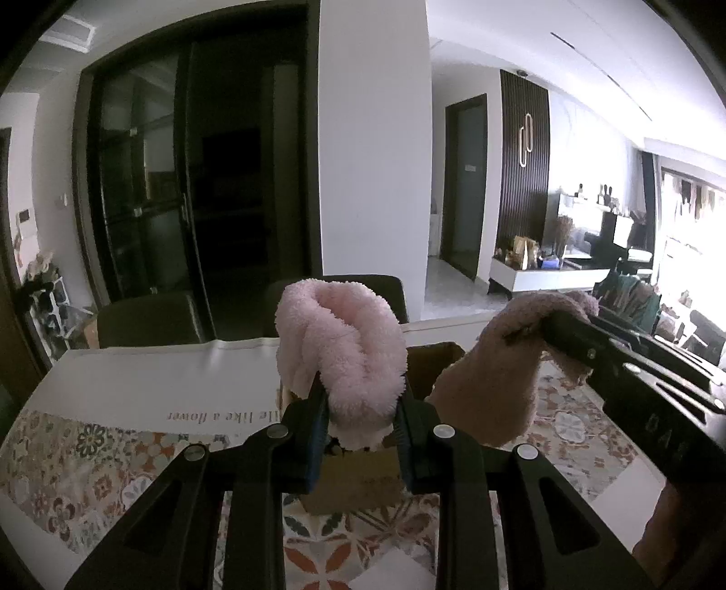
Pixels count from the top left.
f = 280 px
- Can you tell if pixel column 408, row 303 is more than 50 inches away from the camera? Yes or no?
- yes
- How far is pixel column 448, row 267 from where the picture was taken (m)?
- 3.372 metres
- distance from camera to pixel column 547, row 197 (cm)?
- 230.0 centimetres
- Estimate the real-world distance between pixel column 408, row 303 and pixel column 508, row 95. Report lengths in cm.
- 226.5 centimetres
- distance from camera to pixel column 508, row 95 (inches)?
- 69.4 inches
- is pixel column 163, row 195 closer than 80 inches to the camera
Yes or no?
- yes
